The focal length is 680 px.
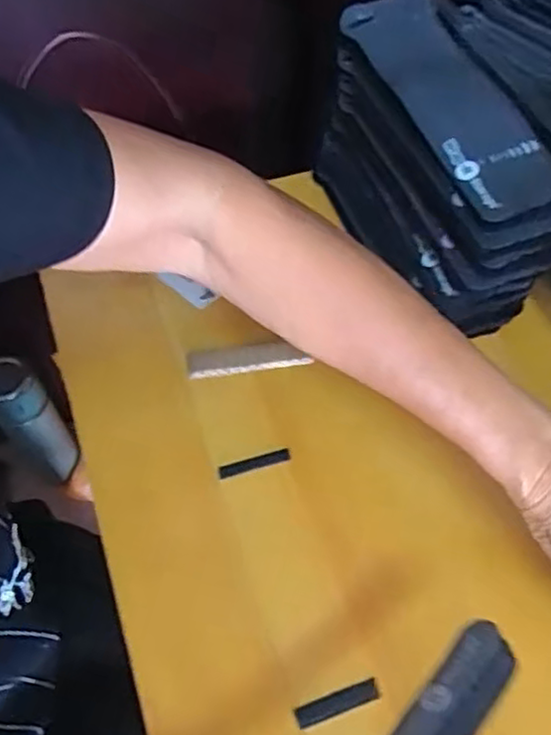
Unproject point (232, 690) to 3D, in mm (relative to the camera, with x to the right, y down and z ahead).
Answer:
(-23, 173, 365)

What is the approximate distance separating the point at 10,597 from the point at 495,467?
0.262m

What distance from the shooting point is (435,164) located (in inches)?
16.77

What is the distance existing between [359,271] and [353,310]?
2.0 cm

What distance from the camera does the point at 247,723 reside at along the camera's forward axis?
1.165 ft

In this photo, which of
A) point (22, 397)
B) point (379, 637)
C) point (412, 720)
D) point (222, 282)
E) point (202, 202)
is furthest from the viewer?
point (22, 397)

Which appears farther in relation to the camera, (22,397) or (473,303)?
(22,397)

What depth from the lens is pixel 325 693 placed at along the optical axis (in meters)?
0.362

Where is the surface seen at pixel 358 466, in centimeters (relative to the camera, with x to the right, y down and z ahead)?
(5.3, 6.3, 43.2)

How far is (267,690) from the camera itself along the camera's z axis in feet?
1.196

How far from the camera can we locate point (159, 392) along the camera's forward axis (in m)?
0.484

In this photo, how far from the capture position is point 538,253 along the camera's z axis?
0.428 metres

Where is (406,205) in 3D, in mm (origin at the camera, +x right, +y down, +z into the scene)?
(91, -112, 470)

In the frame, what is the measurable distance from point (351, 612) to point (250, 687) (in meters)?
0.069

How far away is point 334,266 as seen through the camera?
1.079ft

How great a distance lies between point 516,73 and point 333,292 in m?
0.233

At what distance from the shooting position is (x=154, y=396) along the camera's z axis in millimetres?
485

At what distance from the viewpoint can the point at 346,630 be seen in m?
0.382

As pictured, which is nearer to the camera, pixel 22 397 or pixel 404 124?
pixel 404 124

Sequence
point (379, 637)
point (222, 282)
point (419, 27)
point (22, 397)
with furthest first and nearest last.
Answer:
point (22, 397) → point (419, 27) → point (379, 637) → point (222, 282)

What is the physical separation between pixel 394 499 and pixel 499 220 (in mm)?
178

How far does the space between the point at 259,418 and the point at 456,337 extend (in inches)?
6.19

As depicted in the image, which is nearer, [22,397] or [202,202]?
[202,202]
